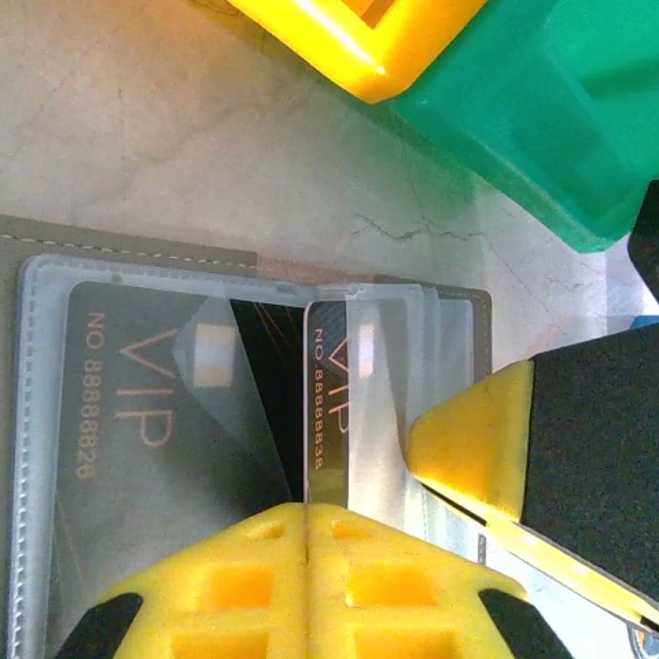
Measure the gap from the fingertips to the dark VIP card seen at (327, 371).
Estimated at 32 millimeters.
